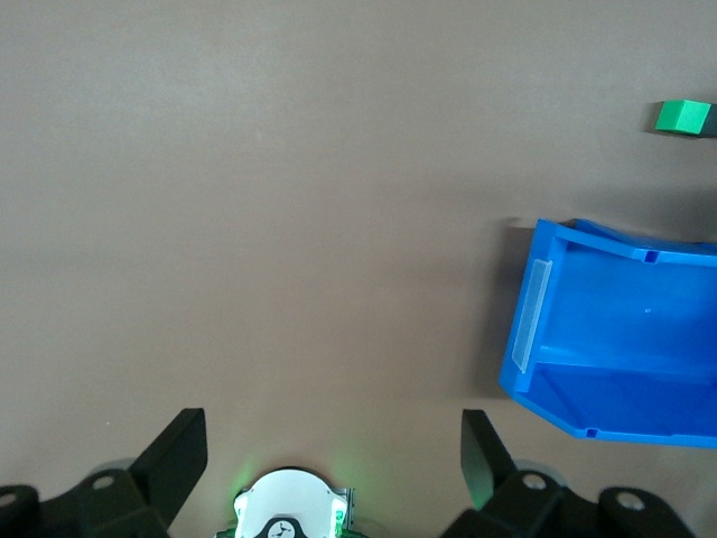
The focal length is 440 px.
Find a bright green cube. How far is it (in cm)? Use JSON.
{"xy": [683, 117], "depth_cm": 50.5}
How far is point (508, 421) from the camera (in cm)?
68.0
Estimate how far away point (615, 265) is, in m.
0.600
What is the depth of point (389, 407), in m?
0.669
